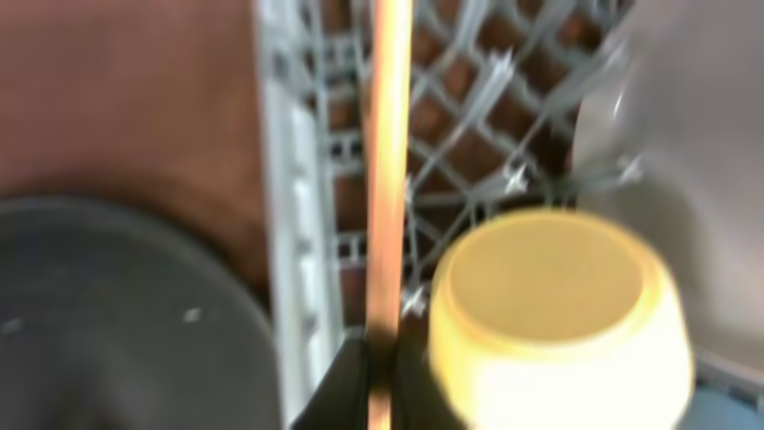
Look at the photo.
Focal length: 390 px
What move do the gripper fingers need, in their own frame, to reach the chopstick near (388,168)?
0.002 m to the right, then 0.045 m up, then 0.009 m forward.

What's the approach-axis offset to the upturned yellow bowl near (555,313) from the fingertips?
0.053 m.

